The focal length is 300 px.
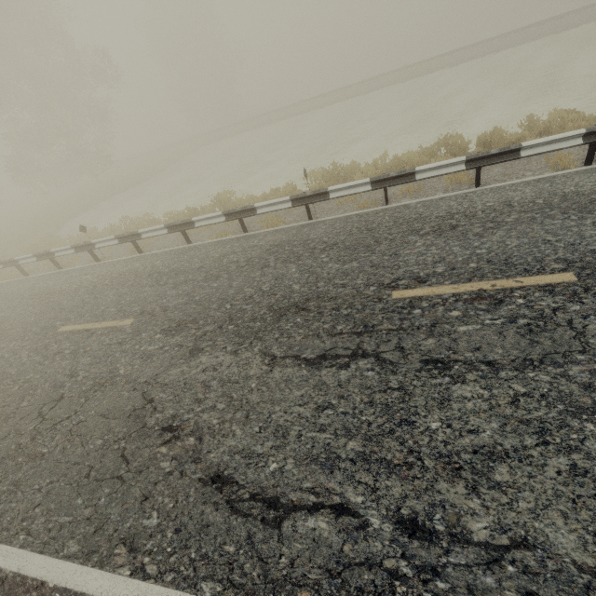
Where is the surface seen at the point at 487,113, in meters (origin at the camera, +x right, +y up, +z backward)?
(8.74, 8.53, -13.75)

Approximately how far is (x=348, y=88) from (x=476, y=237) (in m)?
34.7

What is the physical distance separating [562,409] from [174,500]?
3870 mm

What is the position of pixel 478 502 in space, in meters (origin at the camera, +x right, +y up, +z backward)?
(1.44, -1.64, -2.39)

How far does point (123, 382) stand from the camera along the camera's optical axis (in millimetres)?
4766

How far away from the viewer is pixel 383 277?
4.93 metres

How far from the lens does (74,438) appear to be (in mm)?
4176

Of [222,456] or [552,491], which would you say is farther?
[222,456]

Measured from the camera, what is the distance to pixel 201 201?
16.2 meters

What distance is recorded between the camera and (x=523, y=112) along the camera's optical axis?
1234cm

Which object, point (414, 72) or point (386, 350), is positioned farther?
point (414, 72)

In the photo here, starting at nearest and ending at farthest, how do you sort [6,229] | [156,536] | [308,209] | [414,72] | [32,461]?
[156,536] < [32,461] < [308,209] < [6,229] < [414,72]

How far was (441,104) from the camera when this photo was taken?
1819cm

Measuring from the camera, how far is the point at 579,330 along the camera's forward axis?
322 cm

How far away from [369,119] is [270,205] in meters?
17.9

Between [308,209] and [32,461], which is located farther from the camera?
[308,209]

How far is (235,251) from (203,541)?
19.7 feet

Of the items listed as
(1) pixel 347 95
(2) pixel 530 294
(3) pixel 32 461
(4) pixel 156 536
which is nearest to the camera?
(4) pixel 156 536

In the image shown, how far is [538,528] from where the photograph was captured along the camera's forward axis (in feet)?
7.15

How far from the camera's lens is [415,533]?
236cm
